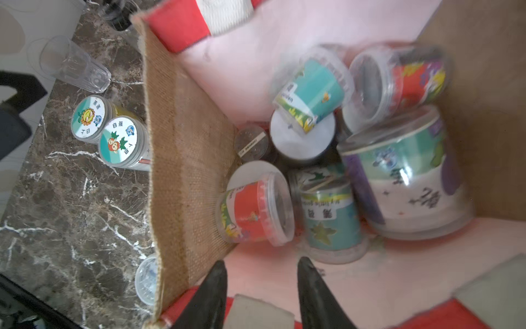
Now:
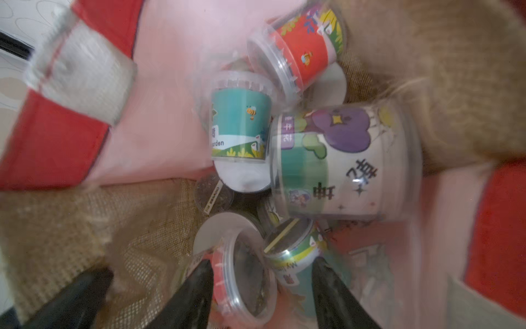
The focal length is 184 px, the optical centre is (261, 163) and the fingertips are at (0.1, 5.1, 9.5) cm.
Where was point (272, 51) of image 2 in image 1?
[387, 76]
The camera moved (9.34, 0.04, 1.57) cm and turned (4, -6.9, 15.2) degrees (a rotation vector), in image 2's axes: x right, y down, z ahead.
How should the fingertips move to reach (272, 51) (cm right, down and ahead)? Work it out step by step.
Match in image 1: (387, 76)
Lens distortion: small
With the camera's turn undone = (387, 76) rotated by (-4, 6.9, -15.2) degrees = (389, 51)
Disparity in x = 389 - 272 = 117 px
Pixels from centre = 389 - 261 = 128 px
Depth = (focal length * move right - pixels from centre * move ahead) / disparity = (184 * 9.34 - 128 * 1.57) / 117 = (1718.56 - 200.96) / 117 = 1517.6 / 117 = 13.0 cm
Right of the camera: about 0.7 cm
Down from the camera: about -7.3 cm
Offset = (right, down, depth) - fingertips = (0.7, -7.3, 13.0) - (0.1, 5.1, 9.5) = (0.6, -12.4, 3.5) cm
Between the fingers? no
